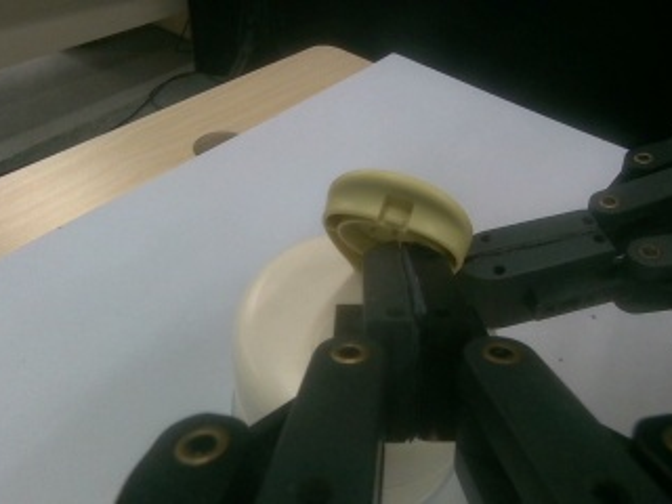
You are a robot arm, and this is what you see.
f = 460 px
The raised cap at x=397, y=211 lies at a distance from the spot at x=24, y=175 of about 37cm.
Looking through the camera, the raised cap at x=397, y=211 is about 9cm away.
The spot at x=402, y=267 and the spot at x=11, y=156 are 156cm apart.
A string stretched from the spot at x=61, y=232 to the spot at x=507, y=364 would measure 31cm.
Seen from the camera, the spot at x=11, y=156 lies at a depth of 131cm.
As the crow flies, the spot at x=488, y=177 to the spot at x=584, y=202 is 8cm.
